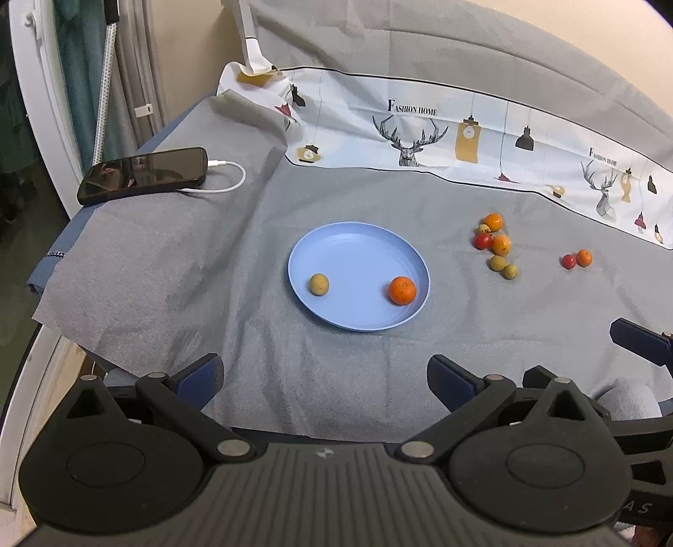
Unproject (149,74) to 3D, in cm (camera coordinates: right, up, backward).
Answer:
(-54.0, 62.5, -67.8)

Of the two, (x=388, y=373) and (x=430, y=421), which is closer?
(x=430, y=421)

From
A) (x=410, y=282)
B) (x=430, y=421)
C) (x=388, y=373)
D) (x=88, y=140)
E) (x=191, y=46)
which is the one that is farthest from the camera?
(x=191, y=46)

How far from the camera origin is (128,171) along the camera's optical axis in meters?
0.297

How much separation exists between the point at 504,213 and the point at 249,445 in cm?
65.7

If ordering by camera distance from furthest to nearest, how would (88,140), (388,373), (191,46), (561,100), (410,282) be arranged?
(191,46) → (88,140) → (561,100) → (410,282) → (388,373)

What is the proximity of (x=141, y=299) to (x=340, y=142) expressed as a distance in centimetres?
59.4

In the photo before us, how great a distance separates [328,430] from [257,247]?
0.931ft

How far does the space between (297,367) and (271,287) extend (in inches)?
4.62

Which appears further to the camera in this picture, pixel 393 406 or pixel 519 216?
pixel 519 216

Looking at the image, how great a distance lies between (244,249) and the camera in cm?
44.9

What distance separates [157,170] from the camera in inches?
11.94

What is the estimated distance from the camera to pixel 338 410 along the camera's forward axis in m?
0.322

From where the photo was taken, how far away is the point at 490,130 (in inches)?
25.02

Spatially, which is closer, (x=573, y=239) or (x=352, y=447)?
(x=352, y=447)

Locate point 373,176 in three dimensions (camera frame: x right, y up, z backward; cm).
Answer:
(9.1, 21.0, -60.2)

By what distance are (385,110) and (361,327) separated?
1.741 feet

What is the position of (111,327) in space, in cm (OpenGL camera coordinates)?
(-17.4, -3.7, -20.6)

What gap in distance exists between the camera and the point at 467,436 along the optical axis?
0.064 metres

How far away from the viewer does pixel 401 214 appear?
1.780ft

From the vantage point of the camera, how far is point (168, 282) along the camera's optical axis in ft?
0.849

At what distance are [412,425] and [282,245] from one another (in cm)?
31.1

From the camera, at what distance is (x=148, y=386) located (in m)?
0.081
